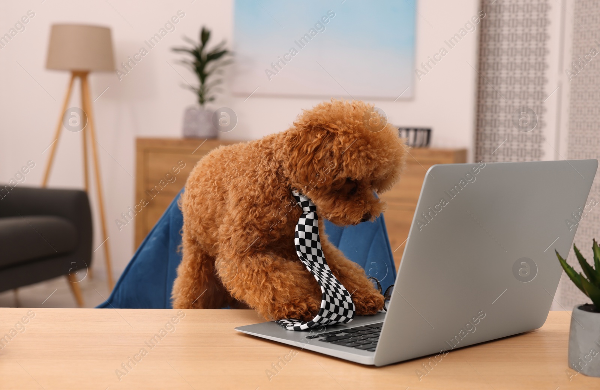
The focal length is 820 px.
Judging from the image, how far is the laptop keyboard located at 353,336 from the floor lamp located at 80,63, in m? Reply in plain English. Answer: Just about 2.84 m.
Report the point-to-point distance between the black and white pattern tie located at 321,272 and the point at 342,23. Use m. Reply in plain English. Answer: Approximately 2.63 m.
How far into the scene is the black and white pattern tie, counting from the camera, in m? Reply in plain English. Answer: Estimated at 1.44 m.
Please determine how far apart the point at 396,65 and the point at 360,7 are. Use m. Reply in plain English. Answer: Around 0.32 m.
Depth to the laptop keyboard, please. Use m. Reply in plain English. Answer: The depth is 1.35 m.
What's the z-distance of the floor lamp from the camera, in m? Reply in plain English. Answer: Approximately 3.82 m.
